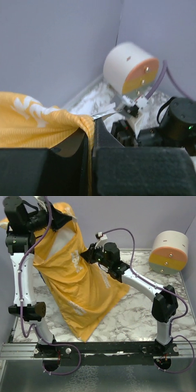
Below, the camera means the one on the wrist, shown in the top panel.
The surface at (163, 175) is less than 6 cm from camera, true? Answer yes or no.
Yes.

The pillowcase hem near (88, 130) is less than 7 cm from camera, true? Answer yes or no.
No.

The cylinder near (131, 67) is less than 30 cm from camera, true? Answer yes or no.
No.

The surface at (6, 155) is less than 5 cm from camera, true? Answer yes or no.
Yes.

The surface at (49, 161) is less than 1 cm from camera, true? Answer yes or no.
No.

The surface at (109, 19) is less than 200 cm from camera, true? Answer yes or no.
Yes.

